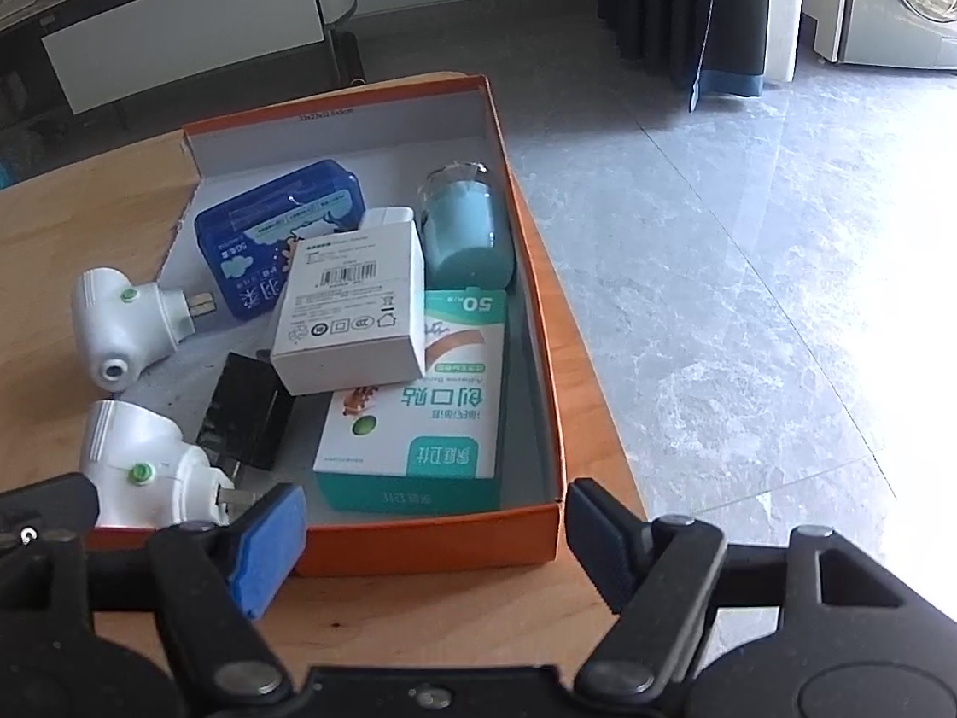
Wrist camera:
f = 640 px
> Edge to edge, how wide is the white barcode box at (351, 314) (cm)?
Around 6.3cm, I'd say.
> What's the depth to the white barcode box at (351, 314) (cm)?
It's 26.3cm away.
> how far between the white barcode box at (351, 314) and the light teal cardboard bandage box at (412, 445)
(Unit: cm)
Best guess: 6.0cm.
